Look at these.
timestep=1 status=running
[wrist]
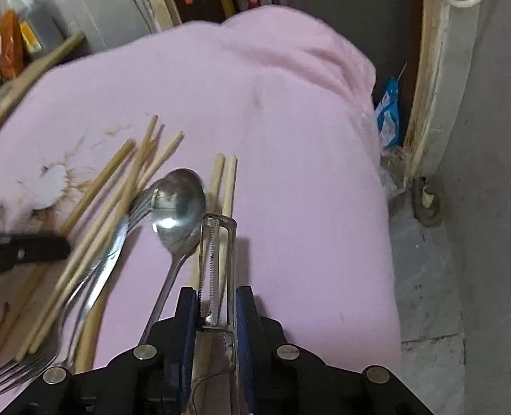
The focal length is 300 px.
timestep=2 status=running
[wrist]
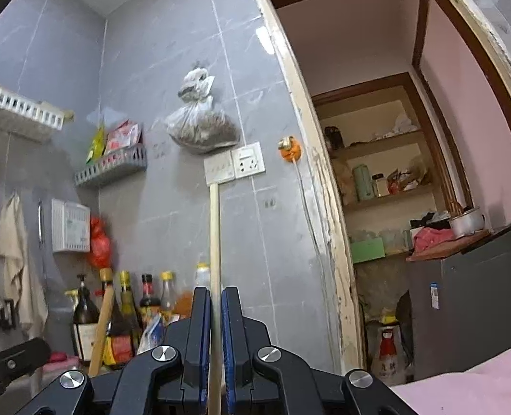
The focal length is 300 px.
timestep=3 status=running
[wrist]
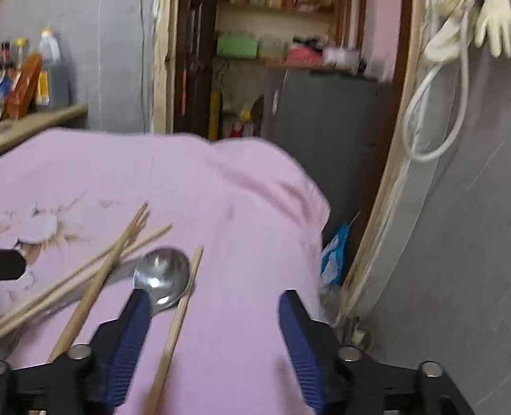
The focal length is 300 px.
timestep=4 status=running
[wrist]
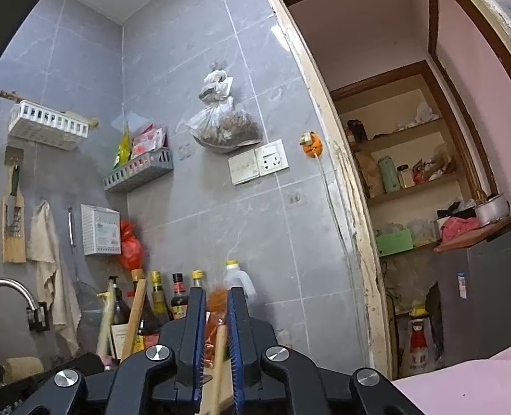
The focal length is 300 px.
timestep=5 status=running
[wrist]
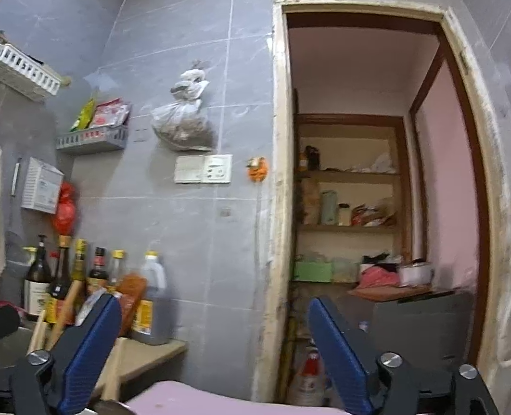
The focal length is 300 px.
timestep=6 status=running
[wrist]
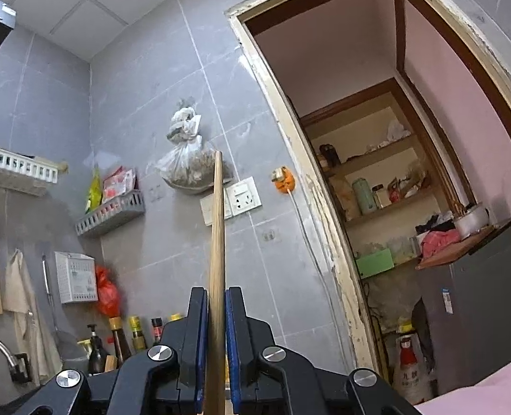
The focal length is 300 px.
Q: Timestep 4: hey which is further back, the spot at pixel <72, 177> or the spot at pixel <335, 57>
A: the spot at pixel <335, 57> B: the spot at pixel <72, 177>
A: A
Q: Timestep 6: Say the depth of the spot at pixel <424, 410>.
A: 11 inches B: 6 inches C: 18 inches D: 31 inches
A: A
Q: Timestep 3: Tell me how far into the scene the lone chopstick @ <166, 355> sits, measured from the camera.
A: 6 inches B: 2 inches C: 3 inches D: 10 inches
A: A
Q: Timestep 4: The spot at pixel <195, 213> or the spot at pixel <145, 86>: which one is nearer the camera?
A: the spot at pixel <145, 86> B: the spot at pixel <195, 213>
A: B
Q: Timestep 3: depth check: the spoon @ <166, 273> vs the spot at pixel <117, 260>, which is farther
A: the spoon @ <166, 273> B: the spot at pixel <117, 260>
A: B
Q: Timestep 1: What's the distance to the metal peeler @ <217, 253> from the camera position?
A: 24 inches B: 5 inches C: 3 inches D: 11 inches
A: B
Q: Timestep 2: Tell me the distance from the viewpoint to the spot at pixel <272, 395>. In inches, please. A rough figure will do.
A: 3 inches.
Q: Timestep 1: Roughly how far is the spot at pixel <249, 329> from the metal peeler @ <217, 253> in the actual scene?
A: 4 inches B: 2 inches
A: B
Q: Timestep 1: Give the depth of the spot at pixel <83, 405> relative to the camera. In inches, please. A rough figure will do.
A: 2 inches.
